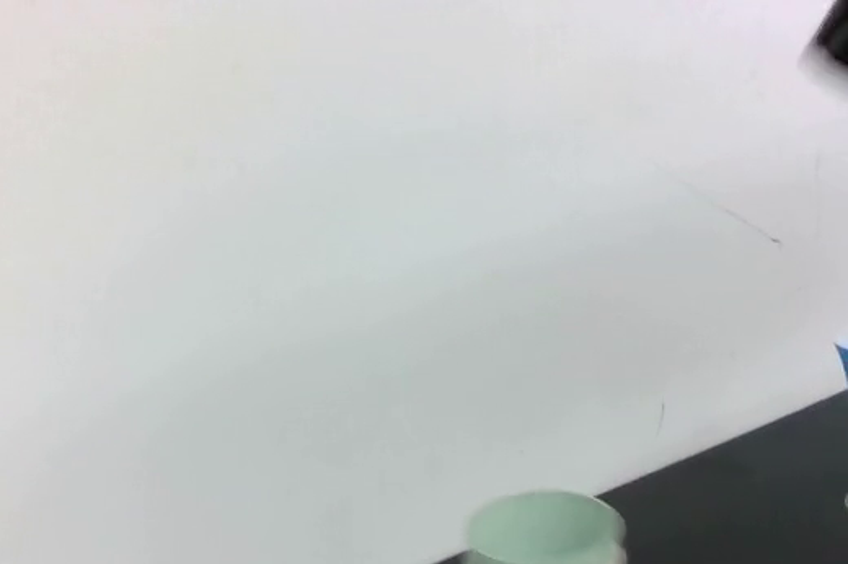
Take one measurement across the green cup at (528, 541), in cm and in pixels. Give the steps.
True span ≈ 7.7 cm
Opposite edges: (468, 541), (620, 541)
Span in the image = 620 - 468 = 152 px
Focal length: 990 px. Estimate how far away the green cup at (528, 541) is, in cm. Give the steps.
Depth = focal length × true span / span in the image = 990 × 7.7 / 152 = 50.2 cm
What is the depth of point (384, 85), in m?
0.606
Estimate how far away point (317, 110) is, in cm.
59.7
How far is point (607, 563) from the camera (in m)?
0.486
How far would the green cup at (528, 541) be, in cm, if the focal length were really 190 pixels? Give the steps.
Depth = focal length × true span / span in the image = 190 × 7.7 / 152 = 9.6 cm
